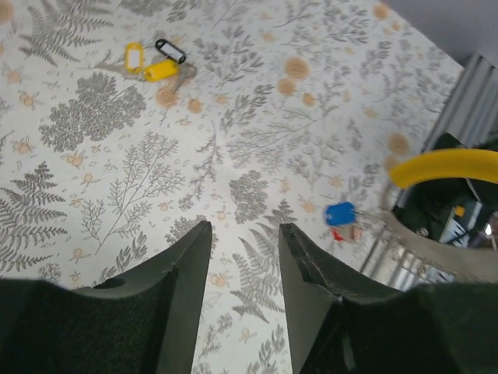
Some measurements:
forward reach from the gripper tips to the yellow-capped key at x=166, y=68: 0.31 meters.
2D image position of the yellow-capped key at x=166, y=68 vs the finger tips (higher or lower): Higher.
